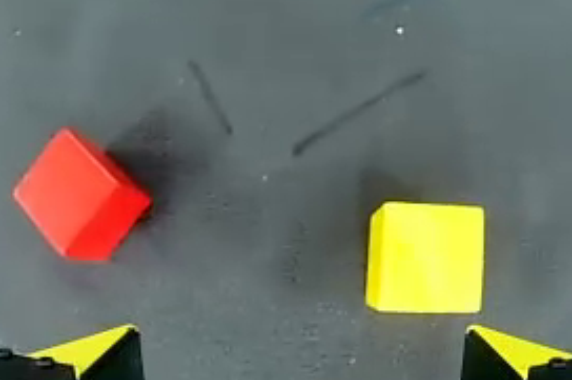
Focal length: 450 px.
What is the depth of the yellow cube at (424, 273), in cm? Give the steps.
Physical size: about 3.1 cm
Endpoints: (424, 202), (424, 313)
Size in the image = 313 - 202 = 111 px
Depth = focal length * physical size / size in the image = 450 * 3.1 / 111 = 12.6 cm
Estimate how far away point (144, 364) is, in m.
0.139
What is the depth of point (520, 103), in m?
0.161
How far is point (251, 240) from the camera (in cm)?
14.9
